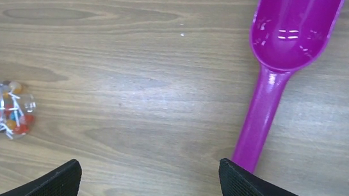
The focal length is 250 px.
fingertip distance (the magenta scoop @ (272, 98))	123 mm
